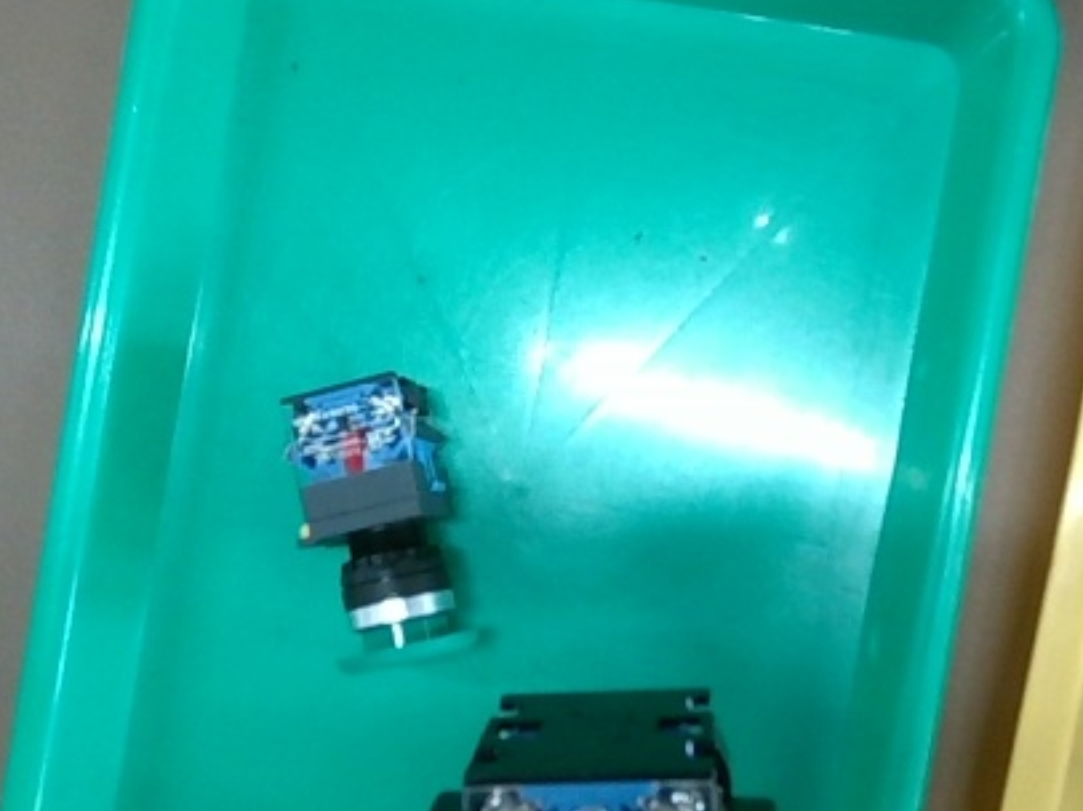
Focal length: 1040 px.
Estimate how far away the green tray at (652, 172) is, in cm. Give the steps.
Real span ≈ 24.8 cm
Edge pixels: (72, 392), (967, 541)
Apparent span = √((967 − 72)² + (541 − 392)²) = 907 px
Distance = focal length × real span ÷ apparent span = 1040 × 24.8 ÷ 907 = 28.4 cm
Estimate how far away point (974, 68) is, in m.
0.289
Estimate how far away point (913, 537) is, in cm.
28.4
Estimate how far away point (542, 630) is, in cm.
30.4
